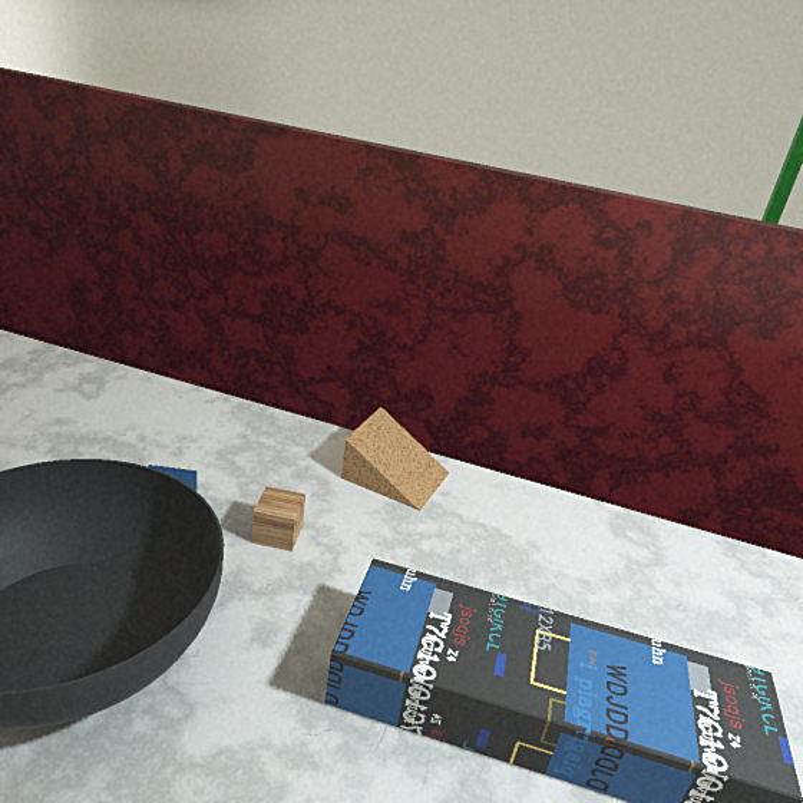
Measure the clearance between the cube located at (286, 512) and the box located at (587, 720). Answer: 6.0 centimetres.
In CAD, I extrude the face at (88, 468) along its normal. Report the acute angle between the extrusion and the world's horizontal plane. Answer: 4°.
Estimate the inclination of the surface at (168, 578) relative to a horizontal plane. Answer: 40°.
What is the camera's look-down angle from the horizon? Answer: 30°.
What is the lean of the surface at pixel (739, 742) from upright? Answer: 90°.
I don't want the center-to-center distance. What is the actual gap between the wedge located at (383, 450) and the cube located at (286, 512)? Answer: 5.8 centimetres.
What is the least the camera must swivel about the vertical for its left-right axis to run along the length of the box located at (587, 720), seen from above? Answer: 15°.
